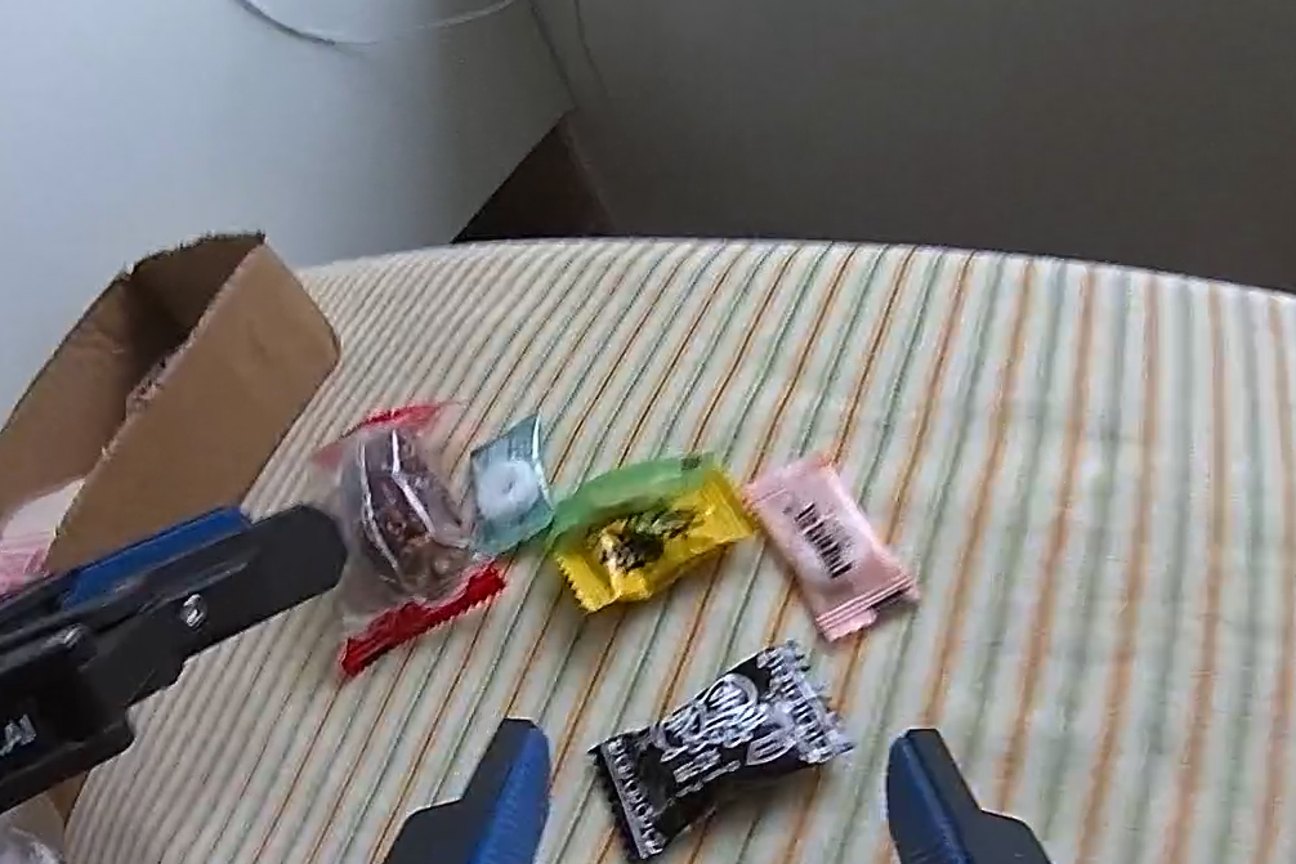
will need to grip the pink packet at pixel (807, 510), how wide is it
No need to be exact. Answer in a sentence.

It measures about 21 mm.

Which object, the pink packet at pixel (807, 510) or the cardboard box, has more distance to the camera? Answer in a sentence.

The cardboard box is the farther one.

